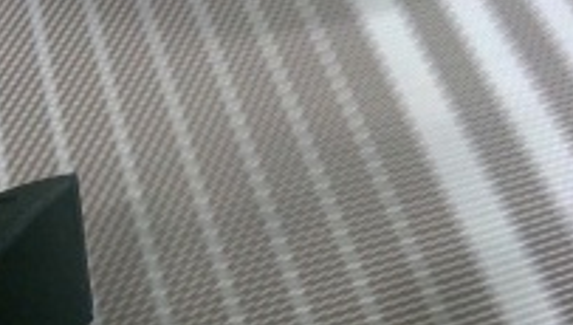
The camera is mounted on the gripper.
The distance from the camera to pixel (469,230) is 0.128 metres.
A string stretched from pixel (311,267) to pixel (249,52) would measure 0.056 metres.
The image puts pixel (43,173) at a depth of 0.132 metres.
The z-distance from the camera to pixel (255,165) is 0.134 metres.
